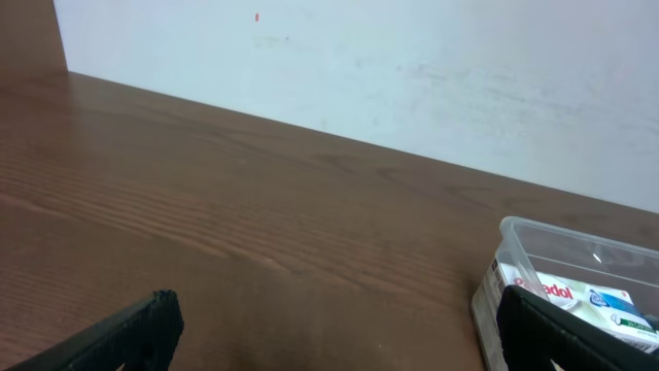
* **white wall in frame:** yes
* **estimated depth of the spot at pixel column 439, row 110:** 557 mm
